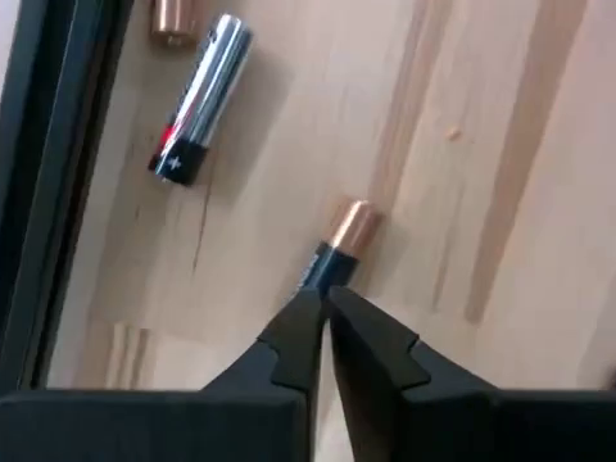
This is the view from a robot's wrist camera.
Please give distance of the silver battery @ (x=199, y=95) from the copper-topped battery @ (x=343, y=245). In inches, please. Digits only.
2.4
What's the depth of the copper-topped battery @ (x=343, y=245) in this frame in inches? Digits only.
5.3
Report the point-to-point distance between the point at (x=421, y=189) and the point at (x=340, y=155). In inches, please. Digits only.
1.2
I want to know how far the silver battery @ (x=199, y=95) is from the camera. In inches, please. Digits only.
4.5
